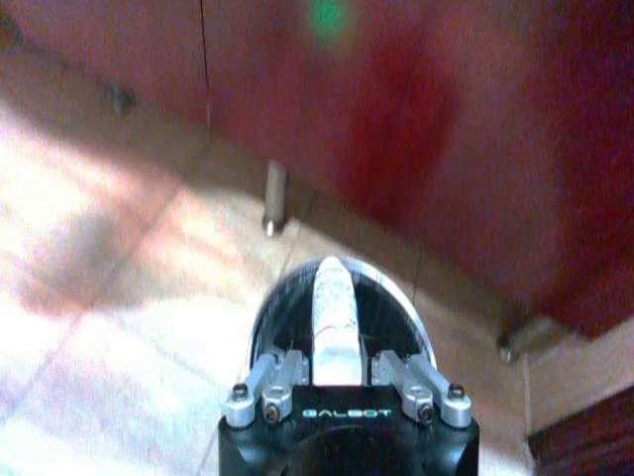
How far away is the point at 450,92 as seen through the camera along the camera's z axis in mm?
434

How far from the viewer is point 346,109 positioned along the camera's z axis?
0.51 metres

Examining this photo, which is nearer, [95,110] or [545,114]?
[545,114]

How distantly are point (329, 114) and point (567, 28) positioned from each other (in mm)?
306

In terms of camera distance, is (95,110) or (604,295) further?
(95,110)

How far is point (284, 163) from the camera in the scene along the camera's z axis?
615mm

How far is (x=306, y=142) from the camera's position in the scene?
567 mm

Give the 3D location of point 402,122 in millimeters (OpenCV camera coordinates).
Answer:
(125, -136, 483)

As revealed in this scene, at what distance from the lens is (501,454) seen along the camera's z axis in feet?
2.15

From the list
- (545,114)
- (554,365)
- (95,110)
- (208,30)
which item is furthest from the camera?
(95,110)

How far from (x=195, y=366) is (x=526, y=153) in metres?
0.61

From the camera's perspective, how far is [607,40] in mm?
343

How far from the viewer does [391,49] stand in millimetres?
431

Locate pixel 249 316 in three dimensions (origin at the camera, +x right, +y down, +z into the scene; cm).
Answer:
(-14.8, 11.5, 68.6)

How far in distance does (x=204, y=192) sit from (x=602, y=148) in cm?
75.6

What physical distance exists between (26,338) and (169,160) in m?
0.41

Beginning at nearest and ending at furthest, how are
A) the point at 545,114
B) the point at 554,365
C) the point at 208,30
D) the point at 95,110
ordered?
the point at 545,114 < the point at 208,30 < the point at 554,365 < the point at 95,110

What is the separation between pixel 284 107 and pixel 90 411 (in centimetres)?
50.5

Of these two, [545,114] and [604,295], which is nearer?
[545,114]

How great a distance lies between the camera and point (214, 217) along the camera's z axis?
77.9 centimetres

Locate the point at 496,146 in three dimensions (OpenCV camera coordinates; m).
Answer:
(0.250, -0.103, 0.452)

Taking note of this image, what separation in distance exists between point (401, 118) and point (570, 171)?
23.1 cm

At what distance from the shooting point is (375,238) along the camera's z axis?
33.34 inches
